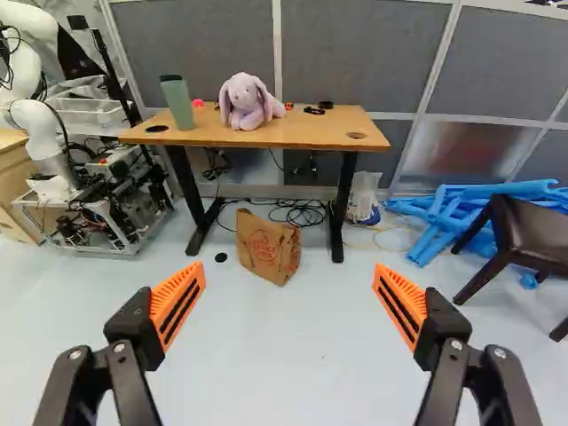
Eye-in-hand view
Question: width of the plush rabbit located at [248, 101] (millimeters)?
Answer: 204 millimeters

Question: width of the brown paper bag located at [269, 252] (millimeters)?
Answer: 364 millimeters

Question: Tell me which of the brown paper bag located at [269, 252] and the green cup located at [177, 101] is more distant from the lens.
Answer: The brown paper bag

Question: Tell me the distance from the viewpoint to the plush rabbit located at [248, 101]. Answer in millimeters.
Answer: 807 millimeters

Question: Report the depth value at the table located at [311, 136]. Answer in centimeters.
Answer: 84.2 centimeters

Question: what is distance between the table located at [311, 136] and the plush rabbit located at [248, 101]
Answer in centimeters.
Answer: 27.7 centimeters

